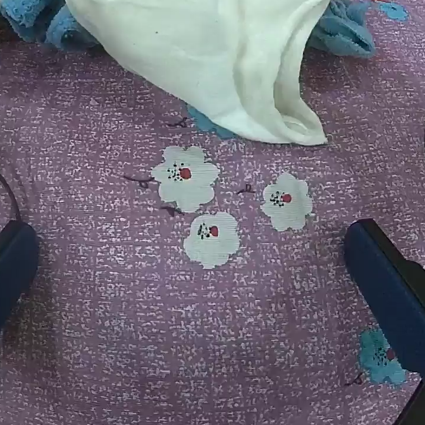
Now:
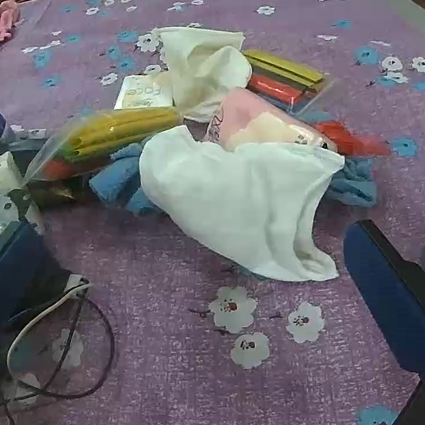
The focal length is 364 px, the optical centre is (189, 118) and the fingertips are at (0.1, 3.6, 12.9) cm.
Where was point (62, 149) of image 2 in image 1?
out of view
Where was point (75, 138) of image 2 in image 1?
out of view
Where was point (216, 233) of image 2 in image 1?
[165, 58]
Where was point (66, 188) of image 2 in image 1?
out of view
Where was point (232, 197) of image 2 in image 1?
[190, 4]
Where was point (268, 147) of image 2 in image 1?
out of view
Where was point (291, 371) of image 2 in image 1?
[270, 273]
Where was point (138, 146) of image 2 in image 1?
out of view
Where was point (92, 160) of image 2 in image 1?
out of view
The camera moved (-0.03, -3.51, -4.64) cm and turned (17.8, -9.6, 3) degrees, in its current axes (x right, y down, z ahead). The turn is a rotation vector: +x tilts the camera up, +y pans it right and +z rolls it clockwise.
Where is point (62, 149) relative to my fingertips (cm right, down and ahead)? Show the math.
Same point in image 1: out of view, so can't triangulate
Depth ~ 18.8 cm
Right of the camera ~ -6.9 cm
Down from the camera ~ 1.7 cm
Offset = (right, down, depth) - fingertips = (-6.9, 1.7, 18.8) - (0.1, 3.6, 12.9) = (-7.0, -1.9, 5.9) cm
Between the fingers? no
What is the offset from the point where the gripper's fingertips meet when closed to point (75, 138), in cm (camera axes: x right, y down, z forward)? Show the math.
Same point in image 1: out of view, so can't triangulate
Depth ~ 18.8 cm
Right of the camera ~ -6.1 cm
Down from the camera ~ 1.1 cm
Offset = (right, down, depth) - fingertips = (-6.1, 1.1, 18.8) - (0.1, 3.6, 12.9) = (-6.2, -2.5, 5.9) cm
Between the fingers? no
